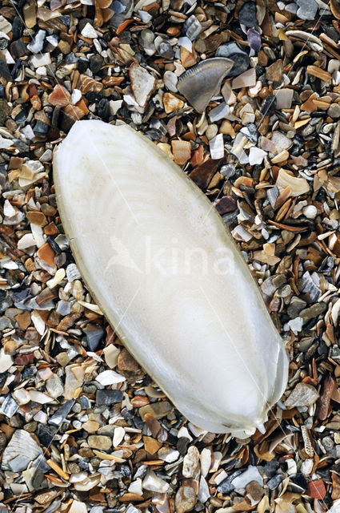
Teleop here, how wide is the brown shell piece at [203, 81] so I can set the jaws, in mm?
13

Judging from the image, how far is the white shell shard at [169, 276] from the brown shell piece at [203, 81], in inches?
2.8

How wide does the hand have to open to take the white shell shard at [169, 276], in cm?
5.3

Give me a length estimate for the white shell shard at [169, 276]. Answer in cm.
12.6

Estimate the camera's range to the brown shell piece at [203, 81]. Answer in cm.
33.4

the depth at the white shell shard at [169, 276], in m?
0.335

